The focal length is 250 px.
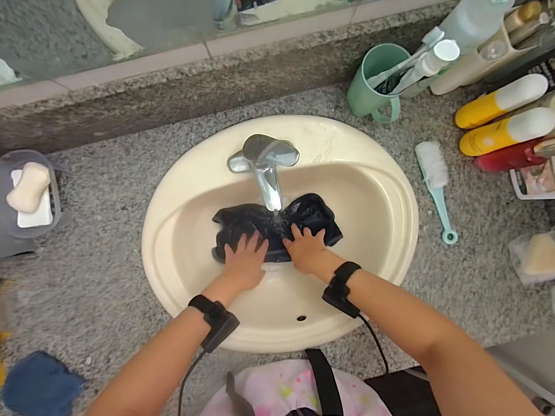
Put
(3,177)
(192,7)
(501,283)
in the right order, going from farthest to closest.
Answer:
(501,283)
(3,177)
(192,7)

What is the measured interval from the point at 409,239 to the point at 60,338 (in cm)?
71.1

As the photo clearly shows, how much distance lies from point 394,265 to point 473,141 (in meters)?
0.27

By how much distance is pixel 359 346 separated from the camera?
50.7cm

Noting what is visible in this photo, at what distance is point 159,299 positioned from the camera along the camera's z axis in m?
0.49

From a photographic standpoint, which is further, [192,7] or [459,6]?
[459,6]

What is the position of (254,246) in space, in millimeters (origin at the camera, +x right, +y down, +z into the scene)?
(-52, 86, 572)

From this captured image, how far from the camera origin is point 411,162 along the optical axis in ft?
1.67

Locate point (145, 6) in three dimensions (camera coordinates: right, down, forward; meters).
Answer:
(-0.138, -0.210, 0.264)

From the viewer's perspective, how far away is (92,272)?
49.8 cm

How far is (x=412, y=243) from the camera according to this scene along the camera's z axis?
0.50m

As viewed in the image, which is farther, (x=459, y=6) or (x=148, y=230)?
(x=148, y=230)

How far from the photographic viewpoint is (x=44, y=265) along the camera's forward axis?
0.50 meters

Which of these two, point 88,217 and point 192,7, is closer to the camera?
point 192,7

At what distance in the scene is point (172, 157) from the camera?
506 mm

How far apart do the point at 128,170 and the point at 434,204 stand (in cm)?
61.6

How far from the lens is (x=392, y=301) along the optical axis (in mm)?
374

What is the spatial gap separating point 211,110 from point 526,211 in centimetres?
65.9

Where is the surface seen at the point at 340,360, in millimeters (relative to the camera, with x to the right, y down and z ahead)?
(125, 303, 505)

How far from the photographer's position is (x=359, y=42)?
381 mm

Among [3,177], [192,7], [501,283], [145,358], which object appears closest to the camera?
[192,7]

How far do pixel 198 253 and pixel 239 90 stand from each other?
0.34 metres

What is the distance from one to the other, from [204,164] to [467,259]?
1.821 feet
